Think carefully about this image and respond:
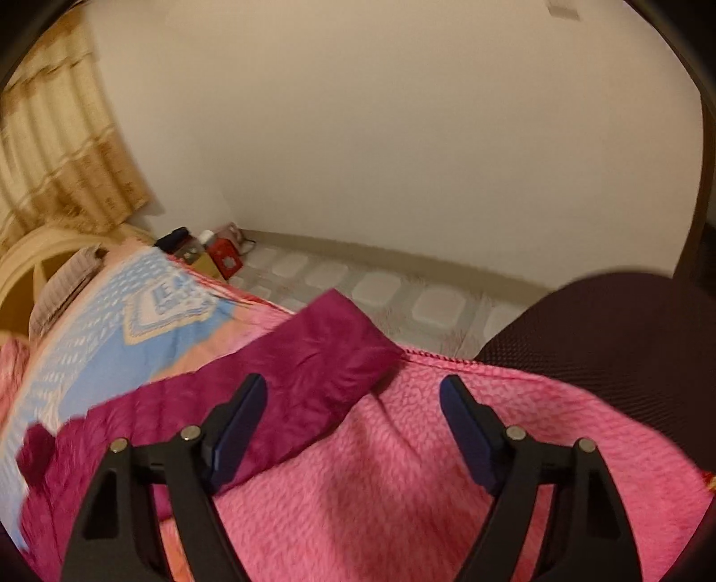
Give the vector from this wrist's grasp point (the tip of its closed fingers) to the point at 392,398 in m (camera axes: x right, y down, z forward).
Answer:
(0.029, 0.031, 0.063)

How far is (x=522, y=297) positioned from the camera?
84.9 cm

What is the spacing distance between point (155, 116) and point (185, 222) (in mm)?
775

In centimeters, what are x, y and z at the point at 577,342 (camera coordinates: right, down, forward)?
(17.4, 2.9, 15.8)

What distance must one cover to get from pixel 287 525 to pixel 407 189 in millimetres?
934

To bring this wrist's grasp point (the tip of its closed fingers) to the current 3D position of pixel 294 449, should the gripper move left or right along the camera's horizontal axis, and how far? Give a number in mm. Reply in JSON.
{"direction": "left", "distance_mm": 42}

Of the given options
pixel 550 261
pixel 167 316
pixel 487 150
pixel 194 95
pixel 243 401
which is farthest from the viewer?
pixel 194 95

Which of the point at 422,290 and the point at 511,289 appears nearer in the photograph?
the point at 511,289

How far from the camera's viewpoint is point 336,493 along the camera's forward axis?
14.9 cm

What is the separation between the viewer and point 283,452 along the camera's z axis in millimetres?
175

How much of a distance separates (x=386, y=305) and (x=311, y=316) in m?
0.793

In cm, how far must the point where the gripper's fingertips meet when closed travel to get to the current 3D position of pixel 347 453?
7.5

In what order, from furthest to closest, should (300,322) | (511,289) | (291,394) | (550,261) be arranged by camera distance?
(511,289), (550,261), (300,322), (291,394)

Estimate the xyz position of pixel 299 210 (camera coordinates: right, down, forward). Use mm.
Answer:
(-254, -468, 1290)

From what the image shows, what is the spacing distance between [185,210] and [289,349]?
1.739m

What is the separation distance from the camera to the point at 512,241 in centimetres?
75.2

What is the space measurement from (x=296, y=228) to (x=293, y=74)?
0.827 metres

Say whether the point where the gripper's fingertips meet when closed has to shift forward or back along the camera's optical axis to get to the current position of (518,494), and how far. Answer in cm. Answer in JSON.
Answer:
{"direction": "back", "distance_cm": 8.5}

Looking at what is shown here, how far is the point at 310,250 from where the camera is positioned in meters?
1.471

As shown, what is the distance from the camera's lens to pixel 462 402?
0.089 m

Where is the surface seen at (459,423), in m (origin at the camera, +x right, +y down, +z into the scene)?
(0.039, 0.042, 0.087)

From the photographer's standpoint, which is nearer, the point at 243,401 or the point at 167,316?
the point at 243,401

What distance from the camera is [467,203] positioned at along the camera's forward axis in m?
0.763

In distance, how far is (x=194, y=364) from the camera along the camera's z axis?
28.5 cm

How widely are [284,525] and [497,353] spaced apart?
0.650ft

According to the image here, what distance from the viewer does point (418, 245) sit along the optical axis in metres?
1.021
